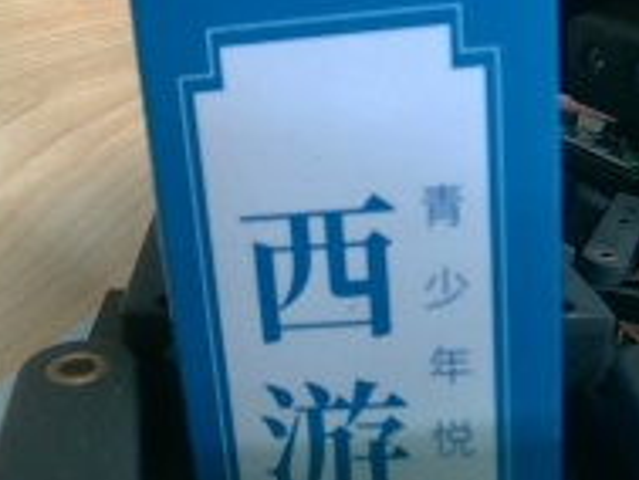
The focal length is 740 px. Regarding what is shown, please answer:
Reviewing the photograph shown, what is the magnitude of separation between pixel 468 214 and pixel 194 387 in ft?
0.095

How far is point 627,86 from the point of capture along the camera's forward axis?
0.750 ft

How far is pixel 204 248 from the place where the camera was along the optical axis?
0.207 ft

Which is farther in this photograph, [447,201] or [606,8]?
[606,8]

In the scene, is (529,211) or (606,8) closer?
(529,211)

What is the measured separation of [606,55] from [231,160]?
20.1 centimetres

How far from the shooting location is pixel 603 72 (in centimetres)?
23.3

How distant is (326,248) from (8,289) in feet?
0.534

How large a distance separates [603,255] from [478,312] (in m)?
0.160

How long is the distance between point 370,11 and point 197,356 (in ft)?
0.110

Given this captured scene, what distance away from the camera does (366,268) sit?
0.063 m

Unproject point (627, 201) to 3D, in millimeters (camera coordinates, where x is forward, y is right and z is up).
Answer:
(224, 90, 12)

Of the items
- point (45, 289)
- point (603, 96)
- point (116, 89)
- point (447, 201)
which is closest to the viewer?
point (447, 201)

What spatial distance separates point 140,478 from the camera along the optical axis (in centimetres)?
6.2

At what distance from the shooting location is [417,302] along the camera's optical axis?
6.4 centimetres

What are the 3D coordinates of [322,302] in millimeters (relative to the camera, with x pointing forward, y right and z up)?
(64, 0, -5)

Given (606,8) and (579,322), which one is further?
(606,8)

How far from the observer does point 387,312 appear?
6.4 cm

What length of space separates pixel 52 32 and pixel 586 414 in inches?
9.49

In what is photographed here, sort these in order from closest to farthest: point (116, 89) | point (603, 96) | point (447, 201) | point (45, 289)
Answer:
point (447, 201)
point (45, 289)
point (603, 96)
point (116, 89)

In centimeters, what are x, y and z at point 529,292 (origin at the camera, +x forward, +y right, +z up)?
(6.4, 1.8, -0.4)

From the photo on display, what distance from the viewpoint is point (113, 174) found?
248mm

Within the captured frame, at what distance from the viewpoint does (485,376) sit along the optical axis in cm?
6.7
